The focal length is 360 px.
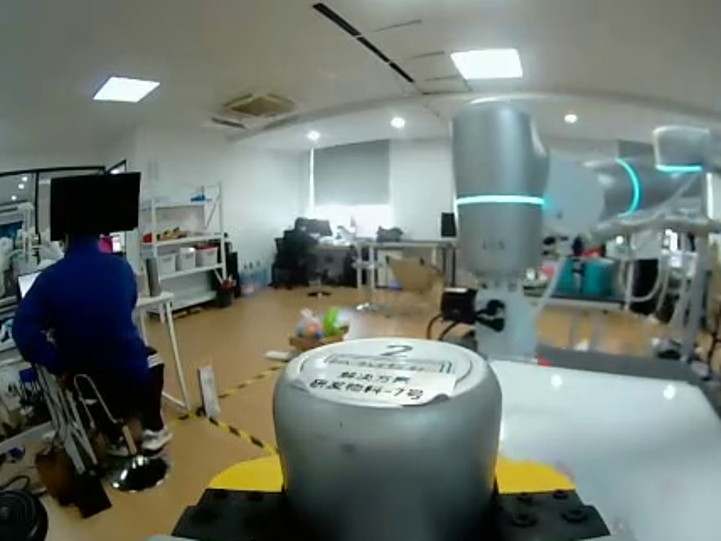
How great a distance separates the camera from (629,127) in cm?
337.4

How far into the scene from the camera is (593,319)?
4.636 feet

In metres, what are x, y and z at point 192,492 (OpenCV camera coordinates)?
(-0.774, 0.944, 1.223)

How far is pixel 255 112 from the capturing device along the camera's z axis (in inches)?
168.47

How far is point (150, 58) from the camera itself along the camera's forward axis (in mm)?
2305

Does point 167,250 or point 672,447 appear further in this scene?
point 167,250

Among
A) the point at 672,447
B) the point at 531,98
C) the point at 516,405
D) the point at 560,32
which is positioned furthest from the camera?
the point at 531,98

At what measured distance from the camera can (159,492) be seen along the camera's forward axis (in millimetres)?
1183

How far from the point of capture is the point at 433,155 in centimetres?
518.7

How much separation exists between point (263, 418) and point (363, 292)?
3.546m

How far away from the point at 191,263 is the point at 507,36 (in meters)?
4.443

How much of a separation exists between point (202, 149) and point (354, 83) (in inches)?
99.11

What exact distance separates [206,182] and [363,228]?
2592 millimetres

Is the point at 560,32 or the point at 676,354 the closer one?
the point at 676,354

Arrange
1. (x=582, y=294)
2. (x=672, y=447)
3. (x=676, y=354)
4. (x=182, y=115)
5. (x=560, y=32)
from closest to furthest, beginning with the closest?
(x=672, y=447) → (x=582, y=294) → (x=676, y=354) → (x=560, y=32) → (x=182, y=115)

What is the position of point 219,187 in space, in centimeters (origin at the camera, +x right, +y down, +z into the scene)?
(-206.4, -123.0, 485.4)

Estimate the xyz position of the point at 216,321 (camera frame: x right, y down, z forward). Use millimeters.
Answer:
(-1723, 564, 3980)

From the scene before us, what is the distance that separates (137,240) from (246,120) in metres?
2.200

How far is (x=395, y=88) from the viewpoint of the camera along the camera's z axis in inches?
145.57

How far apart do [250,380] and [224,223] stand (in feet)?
10.945

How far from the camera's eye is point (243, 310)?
439.0 cm

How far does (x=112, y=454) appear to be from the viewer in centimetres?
134.0

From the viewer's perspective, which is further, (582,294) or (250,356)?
(250,356)
